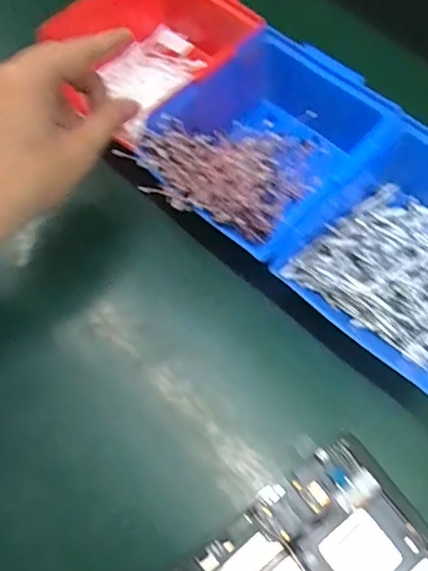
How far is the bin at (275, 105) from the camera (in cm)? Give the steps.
Endpoints: (340, 79), (202, 218)
True size ≈ 13.6 cm
Size in pixels = √((340 - 202)² + (218 - 79)²) = 196 px
Focal length ≈ 530 px
Depth = focal length · true size / size in pixels = 530 · 13.6 / 196 = 36.8 cm
